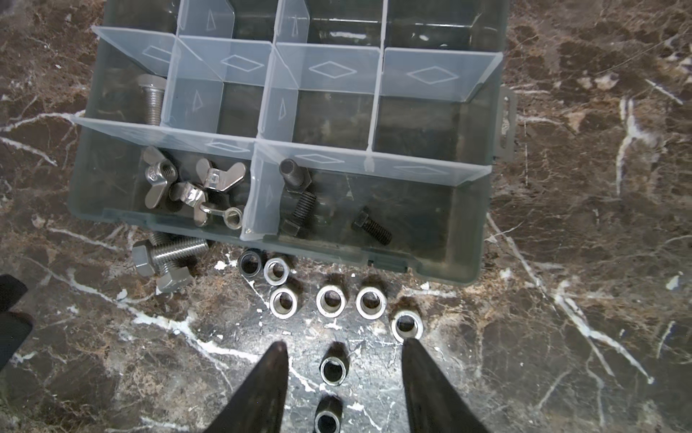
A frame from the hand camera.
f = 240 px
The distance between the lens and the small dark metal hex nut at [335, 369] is 20 cm.
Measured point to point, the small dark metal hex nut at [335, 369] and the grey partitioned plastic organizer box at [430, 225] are 13 cm apart.
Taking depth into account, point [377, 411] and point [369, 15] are 31 cm apart.
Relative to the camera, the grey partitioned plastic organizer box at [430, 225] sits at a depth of 20 cm.
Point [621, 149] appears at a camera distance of 19 cm.
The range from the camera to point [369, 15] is 21 cm.
